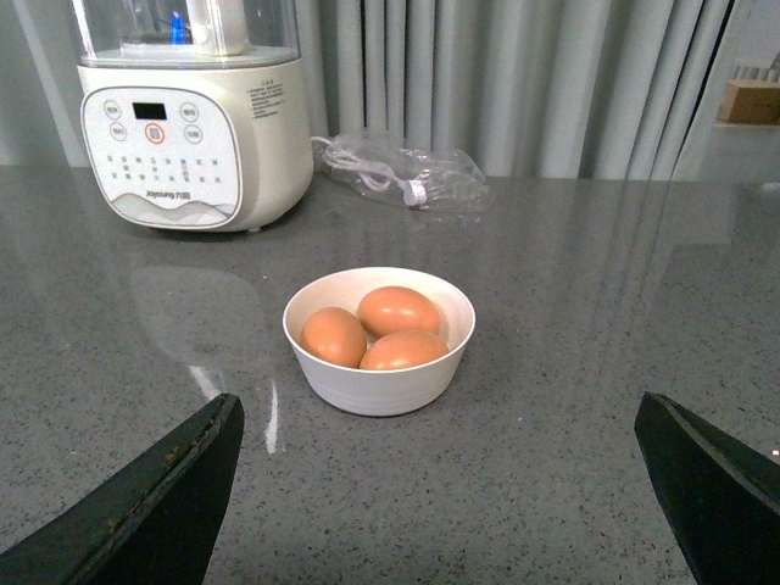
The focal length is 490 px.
Query: How far is the egg at (332, 334) from the end of the gripper fingers? Reply in plain English.
Result: From the end effector fingertips to the egg at (332, 334) it is 7.7 in.
Query: Along the gripper's axis, how far is the bowl at (388, 393) ahead of the jaws? Reply in plain English.
Result: Along where the gripper points, the separation between its tips and the bowl at (388, 393) is 5.2 in.
Query: If I wanted my jaws lined up with the bowl at (388, 393), how far would I slide sideways? Reply in plain English.
Result: The left/right displacement of the bowl at (388, 393) relative to the tool tip is 0.4 in left.
